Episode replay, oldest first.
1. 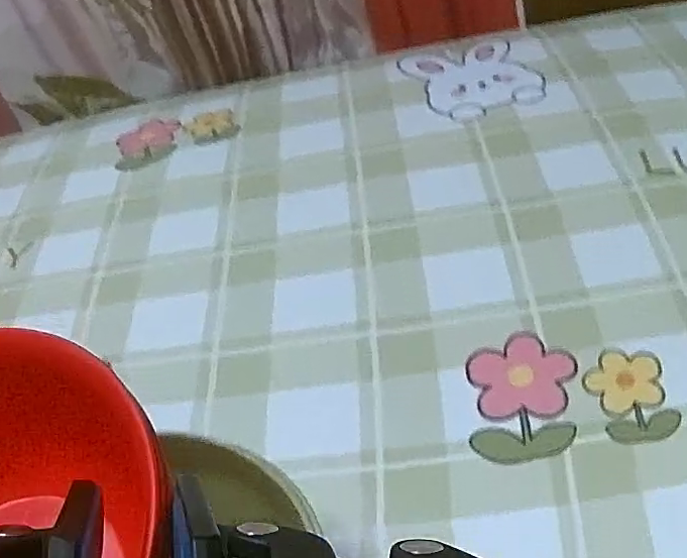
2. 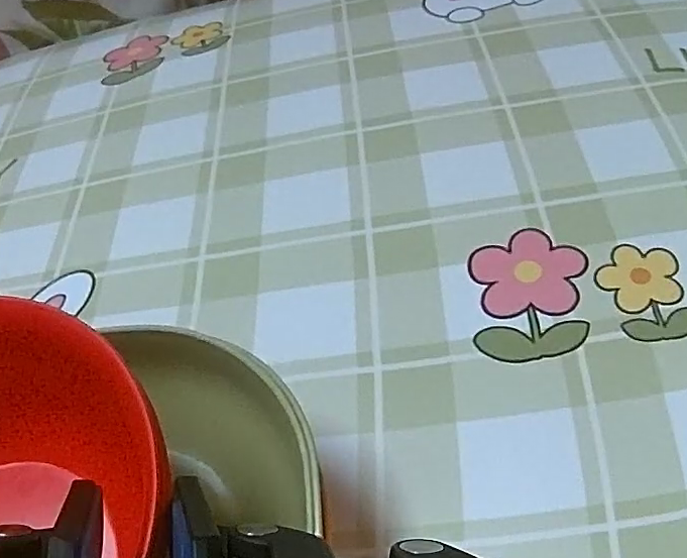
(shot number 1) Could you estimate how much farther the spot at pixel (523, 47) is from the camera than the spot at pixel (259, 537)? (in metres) About 0.350 metres
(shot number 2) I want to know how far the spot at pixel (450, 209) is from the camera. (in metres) About 0.285 metres
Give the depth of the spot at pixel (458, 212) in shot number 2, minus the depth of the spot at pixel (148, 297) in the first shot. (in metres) -0.061 metres
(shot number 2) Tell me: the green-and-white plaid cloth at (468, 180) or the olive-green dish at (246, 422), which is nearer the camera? The olive-green dish
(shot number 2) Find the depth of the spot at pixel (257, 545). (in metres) About 0.097 metres
